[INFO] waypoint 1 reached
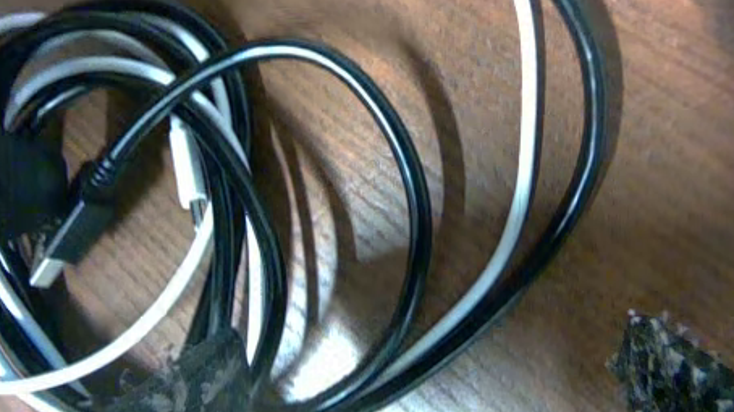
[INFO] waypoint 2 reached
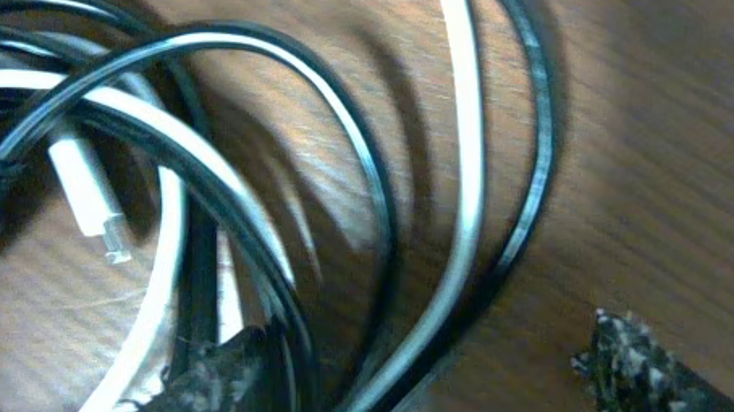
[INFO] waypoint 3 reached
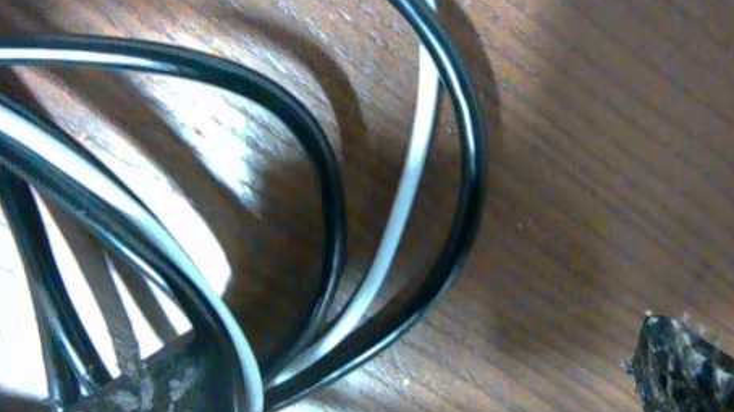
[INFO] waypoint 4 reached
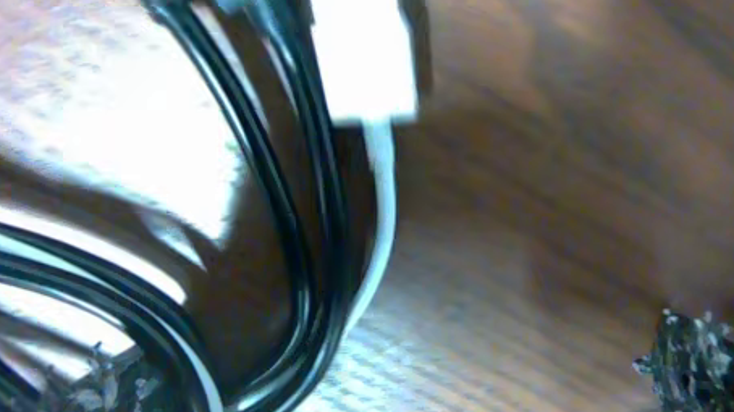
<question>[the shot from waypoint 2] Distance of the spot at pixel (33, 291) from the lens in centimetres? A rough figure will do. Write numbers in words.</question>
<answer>eleven centimetres</answer>
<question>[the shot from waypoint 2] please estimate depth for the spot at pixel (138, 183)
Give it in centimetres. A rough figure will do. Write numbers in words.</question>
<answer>eleven centimetres</answer>
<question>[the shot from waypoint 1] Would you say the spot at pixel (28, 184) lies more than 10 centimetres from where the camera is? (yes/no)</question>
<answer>yes</answer>
